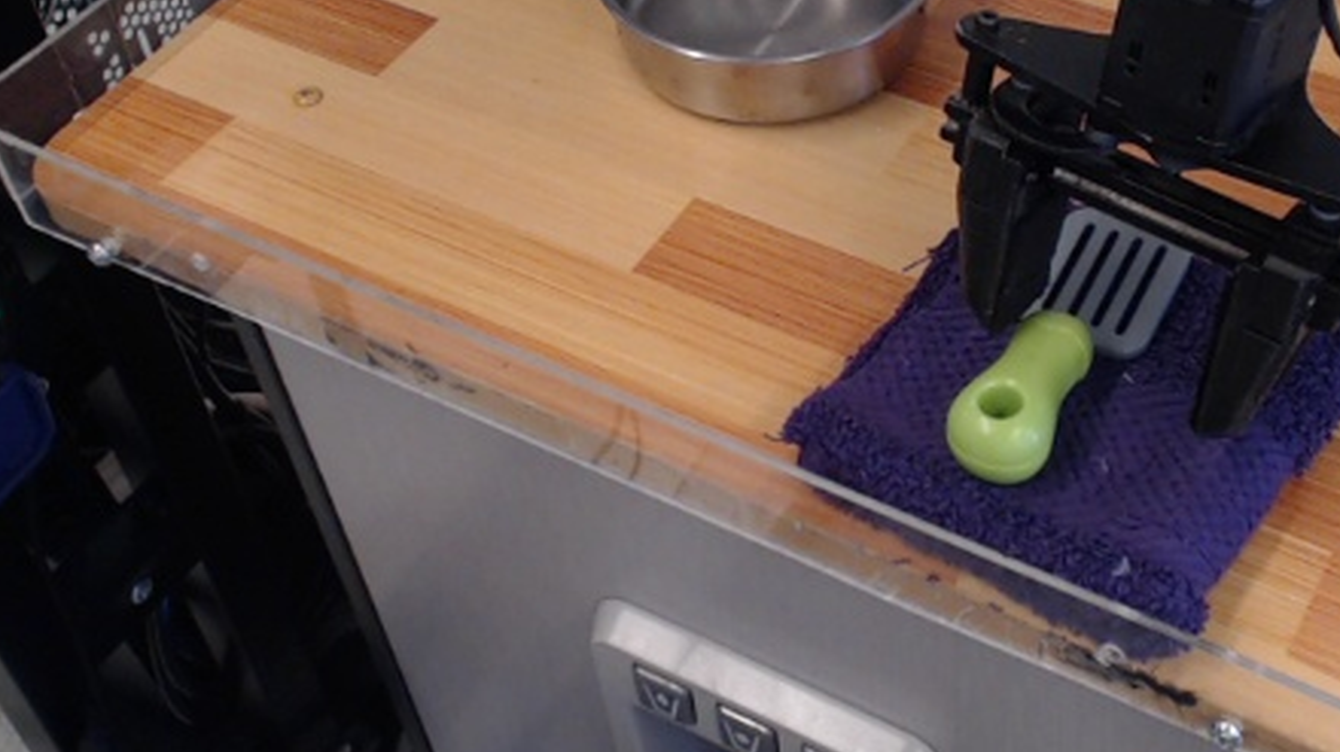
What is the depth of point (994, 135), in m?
0.383
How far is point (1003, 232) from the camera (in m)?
0.392
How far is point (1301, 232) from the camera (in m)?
0.362
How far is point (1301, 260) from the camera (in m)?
0.359
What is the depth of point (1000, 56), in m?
0.381
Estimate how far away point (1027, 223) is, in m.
0.399
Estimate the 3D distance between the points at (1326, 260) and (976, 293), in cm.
8.1
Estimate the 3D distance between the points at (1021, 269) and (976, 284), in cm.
1.1
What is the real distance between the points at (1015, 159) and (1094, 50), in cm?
2.9
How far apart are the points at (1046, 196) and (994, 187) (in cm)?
1.8
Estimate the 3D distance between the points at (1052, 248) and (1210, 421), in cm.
5.8
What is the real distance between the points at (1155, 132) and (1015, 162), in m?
0.033
